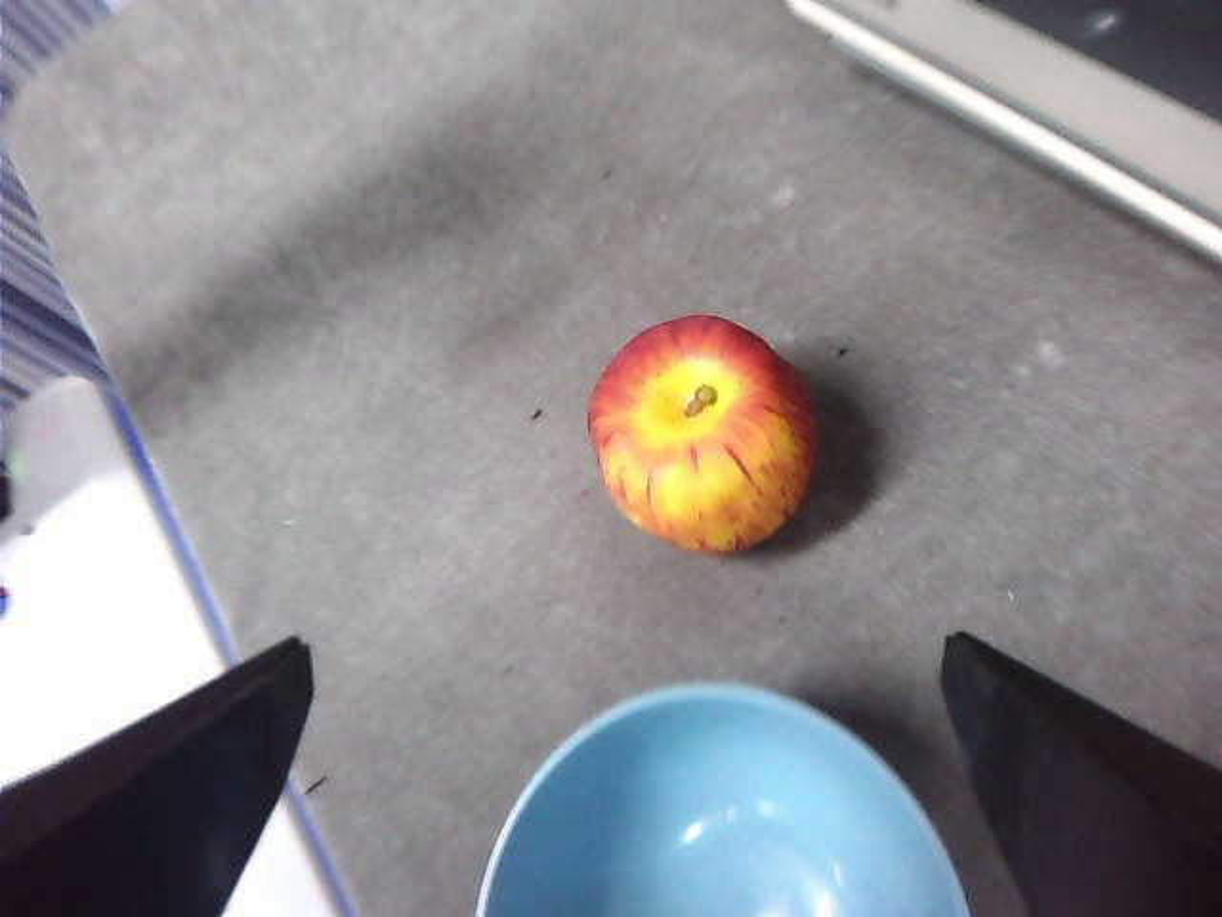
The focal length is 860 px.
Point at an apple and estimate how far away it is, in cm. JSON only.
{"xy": [701, 434], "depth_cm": 25.4}
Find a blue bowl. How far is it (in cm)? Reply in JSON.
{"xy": [724, 812], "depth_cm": 26.3}
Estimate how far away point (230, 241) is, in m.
0.454
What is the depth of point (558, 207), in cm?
39.5
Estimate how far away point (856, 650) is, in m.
0.276
